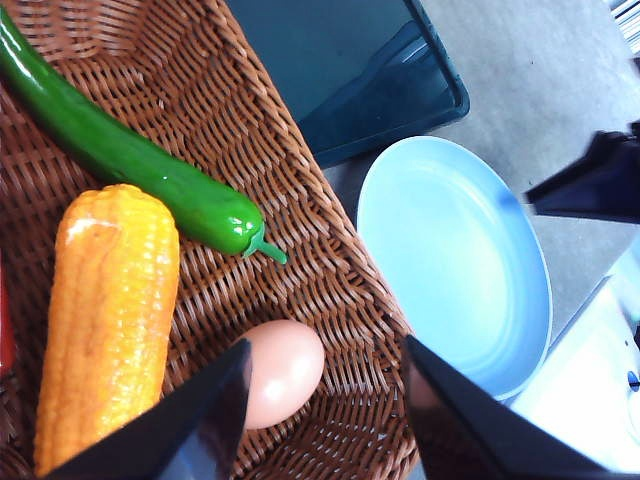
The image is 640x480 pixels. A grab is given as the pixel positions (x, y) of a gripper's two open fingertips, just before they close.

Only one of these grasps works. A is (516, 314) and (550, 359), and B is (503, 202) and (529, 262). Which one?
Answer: A

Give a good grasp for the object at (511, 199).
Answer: [[382, 120], [431, 182]]

